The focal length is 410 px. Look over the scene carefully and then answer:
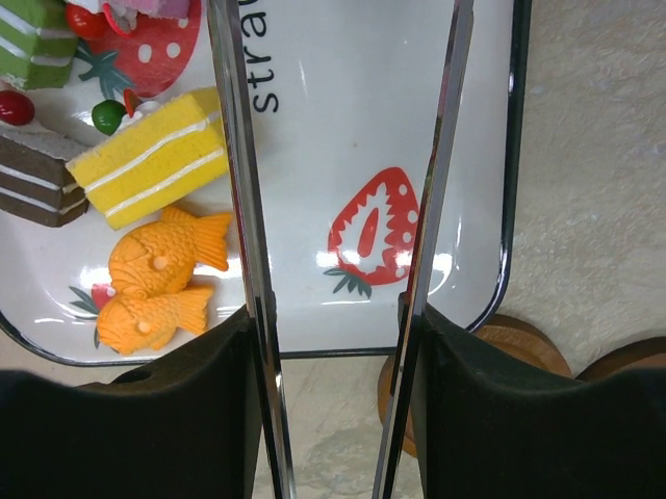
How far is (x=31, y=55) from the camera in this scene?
0.482 feet

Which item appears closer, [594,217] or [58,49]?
[58,49]

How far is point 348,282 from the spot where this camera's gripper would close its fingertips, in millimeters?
60

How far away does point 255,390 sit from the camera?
0.110 m

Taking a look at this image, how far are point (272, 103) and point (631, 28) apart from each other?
0.483ft

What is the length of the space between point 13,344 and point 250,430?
225 millimetres

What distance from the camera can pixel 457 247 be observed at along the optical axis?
19.8 cm

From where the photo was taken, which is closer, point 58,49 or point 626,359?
point 58,49

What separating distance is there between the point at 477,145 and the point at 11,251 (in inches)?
9.29

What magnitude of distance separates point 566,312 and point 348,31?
0.176 m

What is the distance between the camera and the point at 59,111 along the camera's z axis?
0.180 metres

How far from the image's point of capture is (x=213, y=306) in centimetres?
21.8

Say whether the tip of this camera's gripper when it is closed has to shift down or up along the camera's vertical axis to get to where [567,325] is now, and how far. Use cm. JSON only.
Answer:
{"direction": "down", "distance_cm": 2.2}

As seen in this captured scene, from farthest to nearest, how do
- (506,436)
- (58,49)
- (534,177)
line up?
1. (534,177)
2. (58,49)
3. (506,436)

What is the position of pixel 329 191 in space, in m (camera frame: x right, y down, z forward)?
(-0.005, -0.029, 0.190)

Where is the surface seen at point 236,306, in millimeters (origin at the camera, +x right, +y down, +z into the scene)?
(-55, 27, 219)

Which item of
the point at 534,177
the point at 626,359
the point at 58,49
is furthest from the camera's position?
the point at 626,359

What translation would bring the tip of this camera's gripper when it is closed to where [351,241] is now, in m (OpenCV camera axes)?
(0.007, -0.022, 0.051)

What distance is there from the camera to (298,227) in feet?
0.652

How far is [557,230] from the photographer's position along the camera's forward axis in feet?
0.644

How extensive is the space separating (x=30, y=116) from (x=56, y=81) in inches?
0.73

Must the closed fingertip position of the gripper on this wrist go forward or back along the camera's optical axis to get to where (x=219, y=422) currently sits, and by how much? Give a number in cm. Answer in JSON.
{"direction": "back", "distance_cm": 7.3}

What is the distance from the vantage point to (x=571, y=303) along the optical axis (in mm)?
213

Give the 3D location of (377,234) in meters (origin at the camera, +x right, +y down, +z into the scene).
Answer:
(0.018, -0.010, 0.198)

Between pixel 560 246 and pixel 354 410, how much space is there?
15.1cm

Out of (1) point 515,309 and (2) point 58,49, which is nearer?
(2) point 58,49

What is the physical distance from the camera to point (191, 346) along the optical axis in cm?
9.4
